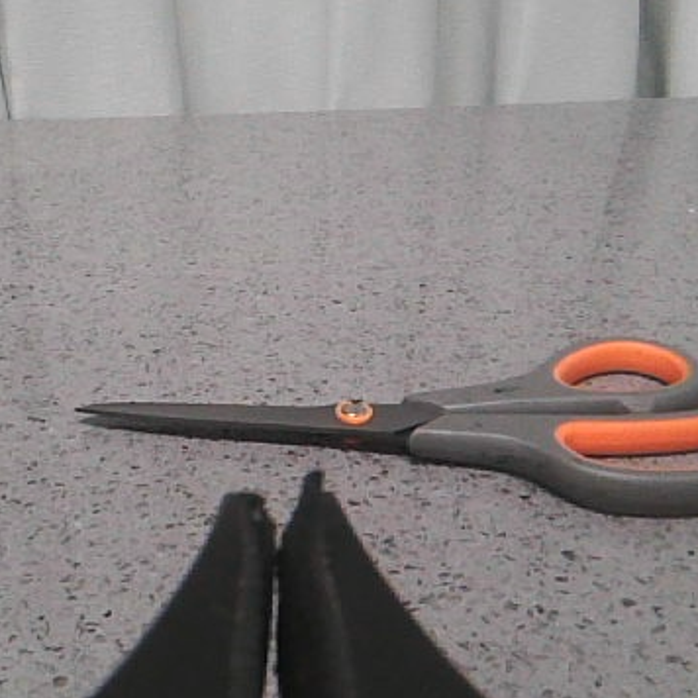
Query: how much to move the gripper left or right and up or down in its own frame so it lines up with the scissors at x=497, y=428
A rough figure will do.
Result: It's 2 in right and 2 in down in the gripper's frame.
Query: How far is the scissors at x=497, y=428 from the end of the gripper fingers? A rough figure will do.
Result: About 6 in from the scissors at x=497, y=428.
